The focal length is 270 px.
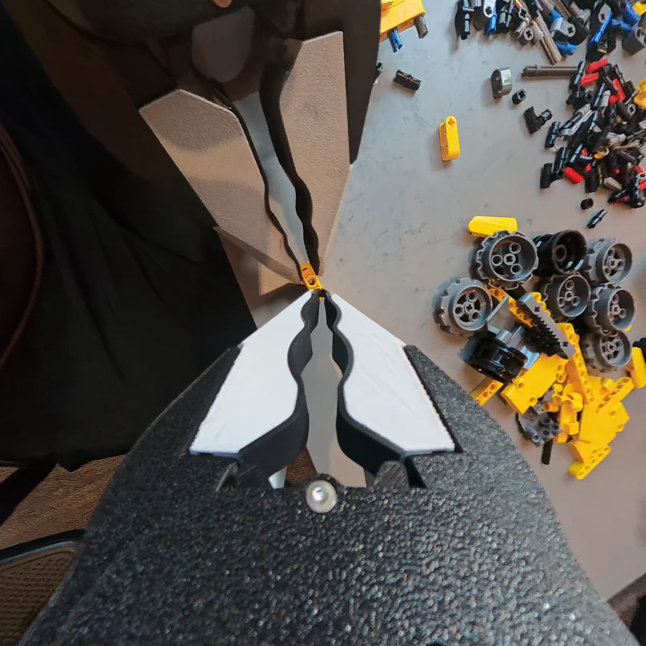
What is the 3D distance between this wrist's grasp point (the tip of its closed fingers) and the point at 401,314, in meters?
0.063

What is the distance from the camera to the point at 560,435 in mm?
218

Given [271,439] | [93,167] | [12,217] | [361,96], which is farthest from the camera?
[93,167]

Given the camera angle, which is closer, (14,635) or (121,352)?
(14,635)

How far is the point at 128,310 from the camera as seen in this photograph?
0.751 ft

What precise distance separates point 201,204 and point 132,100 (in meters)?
0.031

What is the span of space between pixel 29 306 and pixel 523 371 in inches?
14.89

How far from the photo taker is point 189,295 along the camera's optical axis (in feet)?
0.813

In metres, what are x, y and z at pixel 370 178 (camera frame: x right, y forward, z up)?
(0.030, 0.170, 0.090)

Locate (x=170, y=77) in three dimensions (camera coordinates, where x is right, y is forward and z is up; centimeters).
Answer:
(-4.1, 7.3, 6.6)

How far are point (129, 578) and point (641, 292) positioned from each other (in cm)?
36.0

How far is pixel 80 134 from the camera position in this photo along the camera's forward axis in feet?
0.822

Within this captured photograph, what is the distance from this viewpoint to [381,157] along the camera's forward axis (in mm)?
170

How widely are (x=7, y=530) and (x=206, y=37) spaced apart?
1244 millimetres

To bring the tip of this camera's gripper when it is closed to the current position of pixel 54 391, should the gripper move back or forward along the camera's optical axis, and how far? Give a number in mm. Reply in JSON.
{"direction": "forward", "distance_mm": 65}

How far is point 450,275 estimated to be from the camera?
189mm

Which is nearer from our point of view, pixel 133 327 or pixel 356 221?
pixel 356 221

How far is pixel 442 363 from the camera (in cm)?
19.6

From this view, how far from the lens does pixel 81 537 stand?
0.534ft

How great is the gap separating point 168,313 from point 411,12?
25.6cm

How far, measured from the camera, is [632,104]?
0.661 feet

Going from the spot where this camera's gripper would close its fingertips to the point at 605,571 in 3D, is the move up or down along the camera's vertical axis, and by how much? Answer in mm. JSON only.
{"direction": "down", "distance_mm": 252}

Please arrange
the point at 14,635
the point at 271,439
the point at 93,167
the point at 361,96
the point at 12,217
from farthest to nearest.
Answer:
the point at 93,167 > the point at 12,217 > the point at 14,635 > the point at 361,96 > the point at 271,439

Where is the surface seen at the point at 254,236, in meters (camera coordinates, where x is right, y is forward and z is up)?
(-0.029, 0.117, 0.037)

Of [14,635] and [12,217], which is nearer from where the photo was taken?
[14,635]

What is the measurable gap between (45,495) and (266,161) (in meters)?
1.114

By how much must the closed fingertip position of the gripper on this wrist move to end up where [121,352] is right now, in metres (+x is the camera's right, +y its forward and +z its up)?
(-0.168, 0.074, -0.038)
